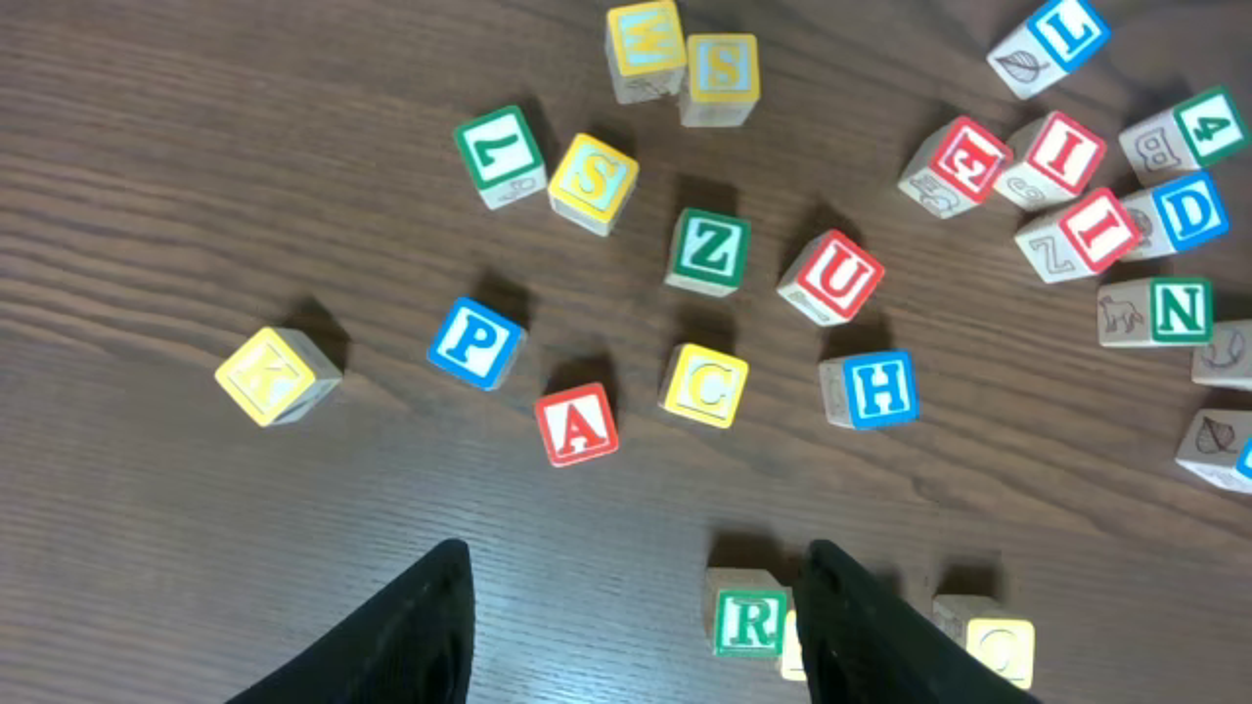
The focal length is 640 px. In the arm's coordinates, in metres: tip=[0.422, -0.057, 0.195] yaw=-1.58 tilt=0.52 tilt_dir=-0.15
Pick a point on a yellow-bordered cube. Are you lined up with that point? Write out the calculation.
Yellow-bordered cube: pixel (707, 374)
Spot straight below the gripper: (592, 458)
Error right in the image ≈ 0.048 m
Error up in the image ≈ 0.035 m
Image right, in the arm's axes = (cos(yaw), sin(yaw)) = (cos(-1.58), sin(-1.58)) = (-0.009, -1.000)
Image up, in the arm's axes = (-sin(yaw), cos(yaw)) = (1.000, -0.009)
Move = error right × image right + error up × image up = 0.048 × (-0.009, -1.000) + 0.035 × (1.000, -0.009) = (0.035, -0.048) m
Goal = tip + move = (0.422, -0.057) + (0.035, -0.048) = (0.457, -0.105) m
Distance to move = √(0.035² + (-0.048)²) = 0.059 m
Lined up (within 0.02 m)? 0.059 ≥ 0.02, so no
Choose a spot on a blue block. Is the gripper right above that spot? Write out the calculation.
Blue block: pixel (476, 345)
Spot straight below the gripper: (592, 458)
Error right in the image ≈ -0.048 m
Error up in the image ≈ 0.047 m
Image right, in the arm's axes = (cos(yaw), sin(yaw)) = (cos(-1.58), sin(-1.58)) = (-0.009, -1.000)
Image up, in the arm's axes = (-sin(yaw), cos(yaw)) = (1.000, -0.009)
Move = error right × image right + error up × image up = -0.048 × (-0.009, -1.000) + 0.047 × (1.000, -0.009) = (0.047, 0.048) m
Goal = tip + move = (0.422, -0.057) + (0.047, 0.048) = (0.469, -0.009) m
Distance to move = √(0.047² + 0.048²) = 0.067 m
Lined up (within 0.02 m)? 0.067 ≥ 0.02, so no
